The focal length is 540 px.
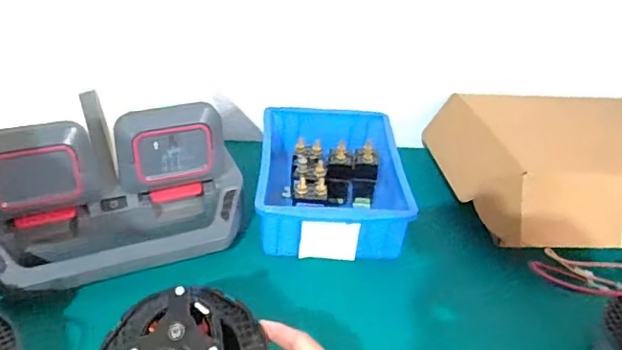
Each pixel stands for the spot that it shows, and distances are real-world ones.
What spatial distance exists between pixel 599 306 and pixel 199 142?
429mm

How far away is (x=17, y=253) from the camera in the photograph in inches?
20.91

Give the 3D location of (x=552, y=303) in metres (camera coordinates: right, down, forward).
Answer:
(0.243, 0.130, 0.539)

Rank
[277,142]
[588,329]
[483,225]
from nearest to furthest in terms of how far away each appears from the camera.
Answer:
[588,329], [483,225], [277,142]

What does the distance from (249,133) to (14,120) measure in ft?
1.16

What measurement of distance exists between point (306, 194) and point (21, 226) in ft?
0.96

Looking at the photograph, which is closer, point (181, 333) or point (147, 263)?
point (181, 333)

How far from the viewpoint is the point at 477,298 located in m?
0.57

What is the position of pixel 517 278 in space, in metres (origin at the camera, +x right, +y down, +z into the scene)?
(0.222, 0.112, 0.577)

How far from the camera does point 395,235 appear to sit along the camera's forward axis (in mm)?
598

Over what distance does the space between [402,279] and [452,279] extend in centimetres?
5.4

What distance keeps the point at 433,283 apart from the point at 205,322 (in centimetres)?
30.3

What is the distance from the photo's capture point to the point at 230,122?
0.81 metres

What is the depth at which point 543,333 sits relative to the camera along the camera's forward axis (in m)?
0.53

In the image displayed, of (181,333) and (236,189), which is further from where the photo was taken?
(236,189)

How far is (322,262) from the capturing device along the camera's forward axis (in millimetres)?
609

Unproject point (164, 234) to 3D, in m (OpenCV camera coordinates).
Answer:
(-0.160, 0.065, 0.582)

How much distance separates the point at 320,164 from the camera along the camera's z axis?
2.057 feet

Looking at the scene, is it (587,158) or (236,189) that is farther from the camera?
(587,158)

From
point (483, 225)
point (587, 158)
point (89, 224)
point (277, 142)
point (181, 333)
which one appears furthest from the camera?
point (587, 158)

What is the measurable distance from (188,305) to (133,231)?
233 mm

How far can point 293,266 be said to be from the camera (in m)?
0.60

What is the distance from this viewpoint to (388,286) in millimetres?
592
